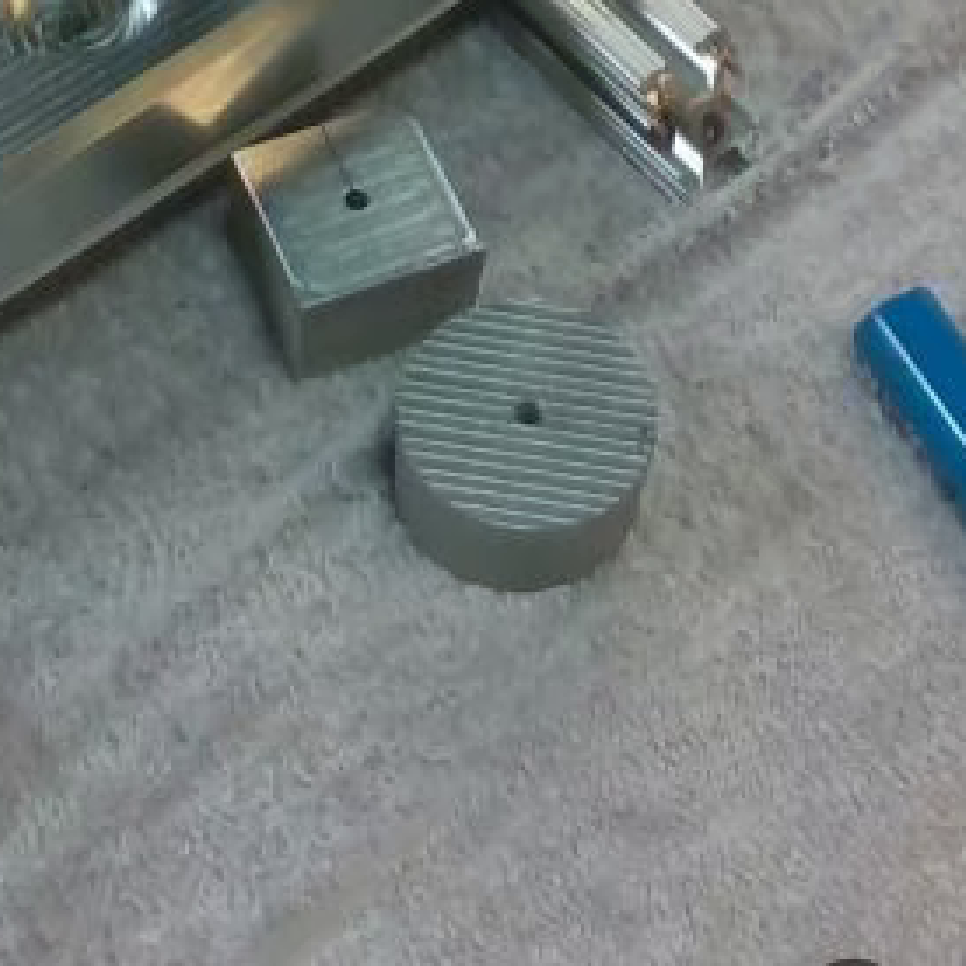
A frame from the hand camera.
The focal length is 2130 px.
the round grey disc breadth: 4.9 cm
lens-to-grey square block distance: 41.6 cm
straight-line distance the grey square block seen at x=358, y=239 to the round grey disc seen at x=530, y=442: 5.4 cm
